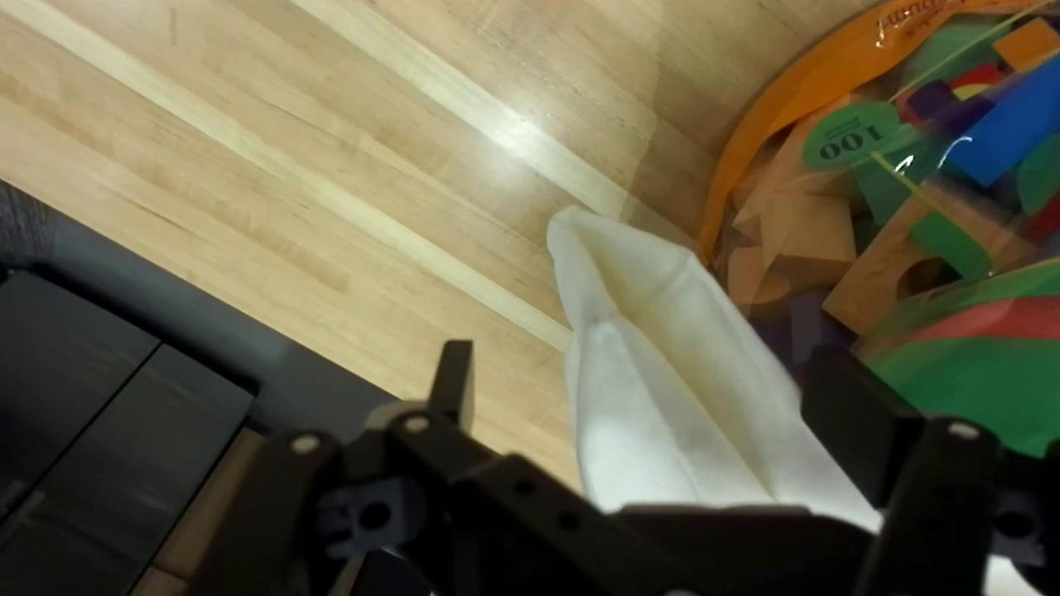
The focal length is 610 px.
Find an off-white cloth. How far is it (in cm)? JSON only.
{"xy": [693, 435], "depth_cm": 15.6}
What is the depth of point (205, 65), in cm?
40.2
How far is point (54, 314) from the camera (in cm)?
214.2
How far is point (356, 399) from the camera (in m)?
2.450
